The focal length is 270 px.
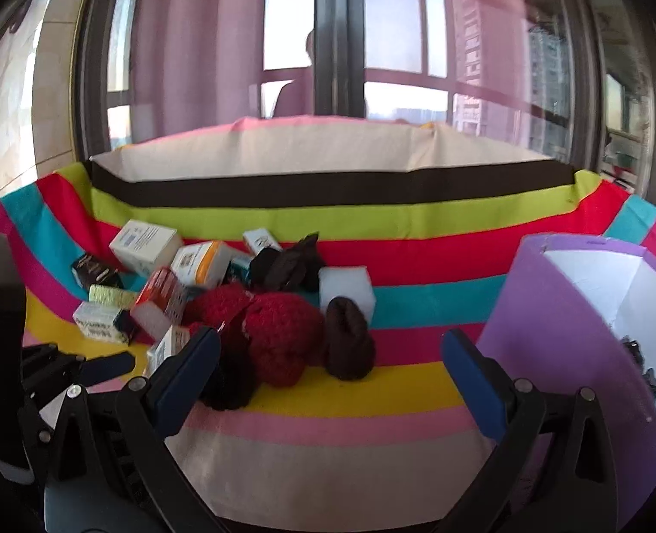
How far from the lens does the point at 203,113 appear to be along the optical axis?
1.274 feet

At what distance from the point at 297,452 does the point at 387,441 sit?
0.185 ft

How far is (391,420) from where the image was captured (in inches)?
6.01

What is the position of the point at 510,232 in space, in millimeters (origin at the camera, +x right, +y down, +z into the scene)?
(243, -43, 292)

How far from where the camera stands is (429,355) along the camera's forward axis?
0.648 ft

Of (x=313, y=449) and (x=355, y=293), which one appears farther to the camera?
(x=355, y=293)

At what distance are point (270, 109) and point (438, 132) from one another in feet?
0.846

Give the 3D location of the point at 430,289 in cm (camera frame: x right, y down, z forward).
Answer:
(10.8, 2.5, 26.8)

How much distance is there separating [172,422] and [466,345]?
10.6 cm

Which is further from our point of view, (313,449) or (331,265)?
(331,265)

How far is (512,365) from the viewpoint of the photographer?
126 millimetres

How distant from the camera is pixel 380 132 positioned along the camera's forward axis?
280 millimetres

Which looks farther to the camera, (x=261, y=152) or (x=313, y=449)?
(x=261, y=152)

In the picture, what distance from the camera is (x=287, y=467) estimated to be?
12.5cm

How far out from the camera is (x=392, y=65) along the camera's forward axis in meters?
0.293

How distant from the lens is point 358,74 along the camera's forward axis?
0.915 feet

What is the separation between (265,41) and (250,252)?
0.348 meters

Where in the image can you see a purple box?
(555, 330)
